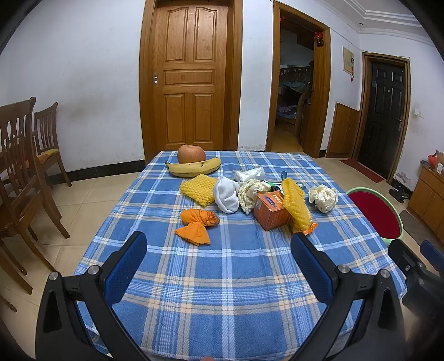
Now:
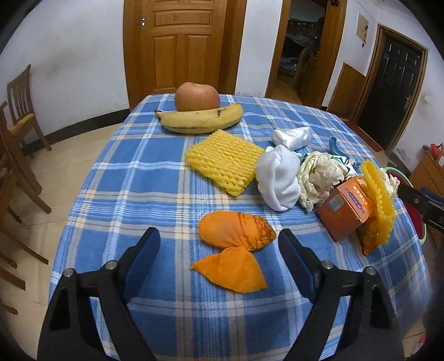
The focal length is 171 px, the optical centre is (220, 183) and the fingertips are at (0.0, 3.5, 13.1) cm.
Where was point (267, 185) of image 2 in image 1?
[216, 197]
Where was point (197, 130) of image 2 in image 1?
[189, 175]
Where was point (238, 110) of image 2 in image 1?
[215, 162]
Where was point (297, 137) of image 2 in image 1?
[251, 174]
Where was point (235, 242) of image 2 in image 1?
[195, 219]
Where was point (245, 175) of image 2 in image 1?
[210, 195]
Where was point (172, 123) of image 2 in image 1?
[174, 170]
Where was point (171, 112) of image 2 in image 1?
[174, 164]
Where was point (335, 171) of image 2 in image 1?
[256, 187]
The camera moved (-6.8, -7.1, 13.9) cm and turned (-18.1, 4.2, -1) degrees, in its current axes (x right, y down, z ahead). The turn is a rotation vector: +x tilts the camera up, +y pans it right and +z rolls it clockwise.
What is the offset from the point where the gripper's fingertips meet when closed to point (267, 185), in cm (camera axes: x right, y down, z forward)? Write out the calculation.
Same point in image 1: (216, 197)
Lens distortion: small
With the camera's turn undone = (216, 197) rotated by (18.1, -4.2, 1) degrees = (203, 142)
Parallax in x = 203 − 267 = -64 px
Pixels from centre = 203 − 220 = -17 px
Depth = (focal length × move right − pixels from centre × move ahead) ÷ parallax = (171 × (-6.8) − (-17) × 13.9) ÷ (-64) = (-1162.8 − (-236.3)) ÷ (-64) = -926.5 ÷ (-64) = 14.5 cm
Right of the camera ≈ 4.1 cm
Down from the camera ≈ 0.1 cm
From the fingertips = (right, down, depth) − fingertips = (4.1, 0.1, 14.5) − (0.0, 3.5, 13.1) = (4.1, -3.4, 1.4) cm
Between the fingers? no
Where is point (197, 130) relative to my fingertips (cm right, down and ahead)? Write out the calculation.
Same point in image 1: (189, 175)
Lens distortion: small
With the camera's turn undone = (189, 175) rotated by (18.1, -4.2, 1) degrees = (174, 117)
Parallax in x = 174 − 197 = -23 px
Pixels from centre = 174 − 220 = -46 px
Depth = (focal length × move right − pixels from centre × move ahead) ÷ parallax = (171 × (-6.8) − (-46) × 13.9) ÷ (-23) = (-1162.8 − (-639.4)) ÷ (-23) = -523.4 ÷ (-23) = 22.8 cm
Right of the camera ≈ -3.0 cm
Down from the camera ≈ -7.3 cm
From the fingertips = (right, down, depth) − fingertips = (-3.0, -7.3, 22.8) − (0.0, 3.5, 13.1) = (-3.0, -10.8, 9.7) cm
Between the fingers? no
